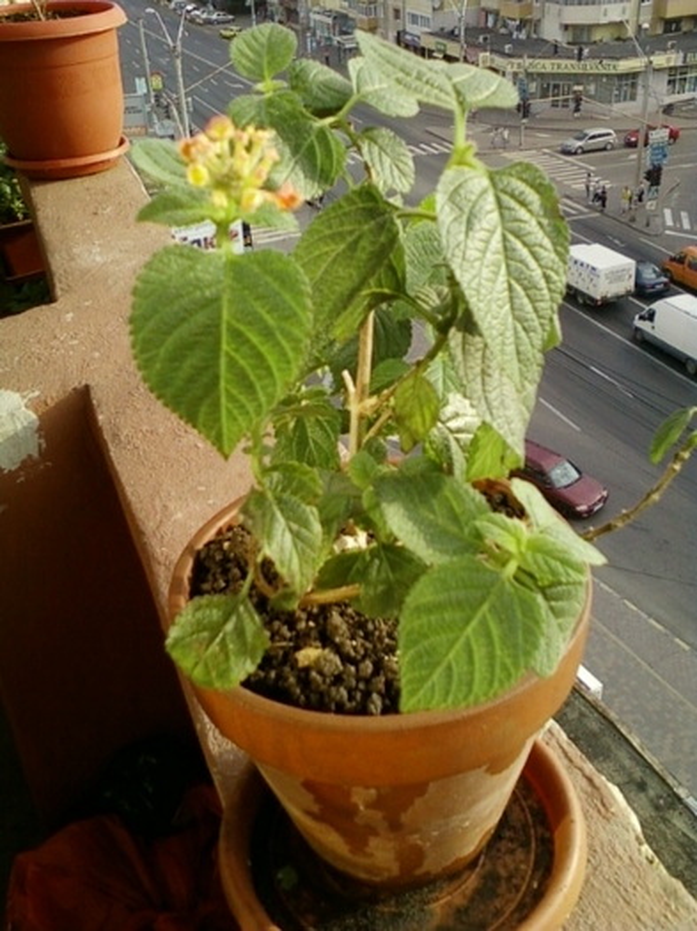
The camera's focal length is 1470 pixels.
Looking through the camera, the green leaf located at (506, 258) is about 484 mm away.
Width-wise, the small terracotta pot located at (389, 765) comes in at 141 mm.
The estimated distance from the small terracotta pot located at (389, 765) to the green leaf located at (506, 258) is 192 mm.
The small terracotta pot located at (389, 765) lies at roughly 542 mm from the camera.
